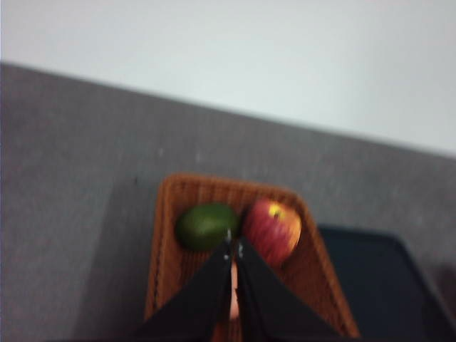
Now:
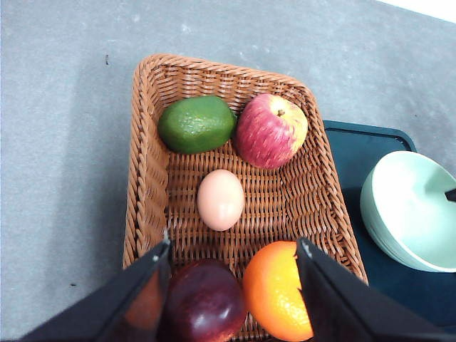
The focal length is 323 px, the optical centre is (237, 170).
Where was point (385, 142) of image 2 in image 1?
[378, 246]
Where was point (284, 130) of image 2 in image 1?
[281, 226]
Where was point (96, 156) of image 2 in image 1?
[121, 255]
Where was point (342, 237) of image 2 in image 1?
[343, 323]
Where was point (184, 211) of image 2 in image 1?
hidden
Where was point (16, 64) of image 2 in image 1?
[64, 184]
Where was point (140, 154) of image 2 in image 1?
[161, 245]
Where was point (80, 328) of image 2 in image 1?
on the gripper
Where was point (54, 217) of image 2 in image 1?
[80, 308]
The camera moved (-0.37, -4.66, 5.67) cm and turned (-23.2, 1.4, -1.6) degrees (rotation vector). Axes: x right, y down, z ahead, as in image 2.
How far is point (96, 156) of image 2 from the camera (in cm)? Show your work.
Match in image 1: (121, 255)
Lens distortion: small
Corrected for the turn = (121, 255) rotated by (23.2, -1.4, 1.6) degrees = (114, 119)
Parallax in y = 119 - 156 = -37 px
Pixels from centre = 119 - 170 = -51 px
Depth = (focal length · move down - pixels from centre · move ahead) / parallax = (323 · (-4.66) - (-51) · 5.67) / (-37) = (-1505.18 - (-289.17)) / (-37) = -1216.01 / (-37) = 32.9 cm
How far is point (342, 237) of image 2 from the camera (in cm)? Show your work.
Match in image 1: (343, 323)
Lens distortion: small
Corrected for the turn = (343, 323) rotated by (23.2, -1.4, 1.6) degrees = (322, 184)
Parallax in y = 184 - 237 = -53 px
Pixels from centre = 184 - 170 = 14 px
Depth = (focal length · move down - pixels from centre · move ahead) / parallax = (323 · (-4.66) - 14 · 5.67) / (-53) = (-1505.18 - 79.38) / (-53) = -1584.56 / (-53) = 29.9 cm
